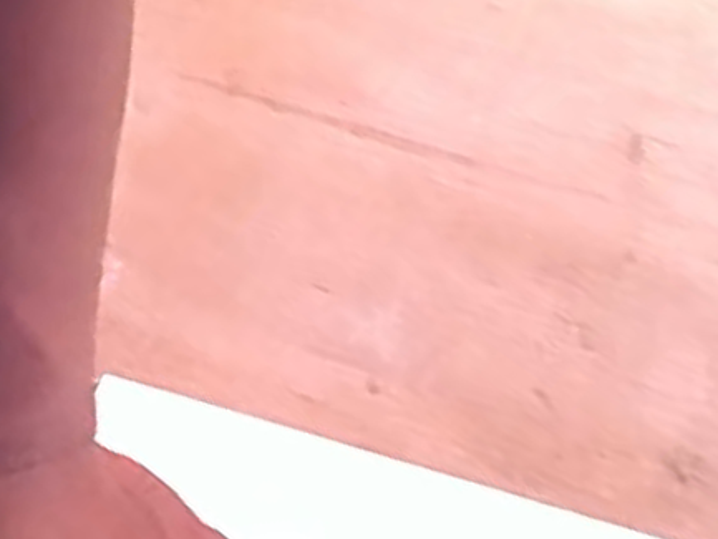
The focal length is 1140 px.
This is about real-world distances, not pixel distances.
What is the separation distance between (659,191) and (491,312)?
0.401ft

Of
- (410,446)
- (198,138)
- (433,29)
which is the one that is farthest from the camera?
(433,29)

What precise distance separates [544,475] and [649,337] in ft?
0.286

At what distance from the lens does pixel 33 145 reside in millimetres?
336

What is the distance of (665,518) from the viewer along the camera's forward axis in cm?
48.3

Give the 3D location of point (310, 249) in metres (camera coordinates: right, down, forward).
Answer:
(-0.023, -0.009, 0.528)

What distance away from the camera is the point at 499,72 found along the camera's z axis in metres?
0.615

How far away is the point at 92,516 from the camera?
37.3cm

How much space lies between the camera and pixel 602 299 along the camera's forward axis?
53.7cm

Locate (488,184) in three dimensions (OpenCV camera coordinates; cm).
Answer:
(6.2, -4.2, 56.7)

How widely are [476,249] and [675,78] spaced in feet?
0.557

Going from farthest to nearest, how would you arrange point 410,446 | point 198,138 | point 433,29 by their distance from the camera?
point 433,29, point 198,138, point 410,446

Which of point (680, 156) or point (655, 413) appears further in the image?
point (680, 156)

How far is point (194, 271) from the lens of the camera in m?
0.512

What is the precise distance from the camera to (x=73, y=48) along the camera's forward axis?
0.332 metres

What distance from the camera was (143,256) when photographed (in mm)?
510

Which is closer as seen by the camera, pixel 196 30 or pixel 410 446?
pixel 410 446

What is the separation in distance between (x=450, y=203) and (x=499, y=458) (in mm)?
131

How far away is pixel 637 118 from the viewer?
0.609 m

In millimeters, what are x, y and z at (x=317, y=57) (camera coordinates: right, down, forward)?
(-22, -113, 603)

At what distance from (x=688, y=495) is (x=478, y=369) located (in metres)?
0.097

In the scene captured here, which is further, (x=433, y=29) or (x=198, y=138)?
(x=433, y=29)

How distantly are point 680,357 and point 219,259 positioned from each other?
209mm
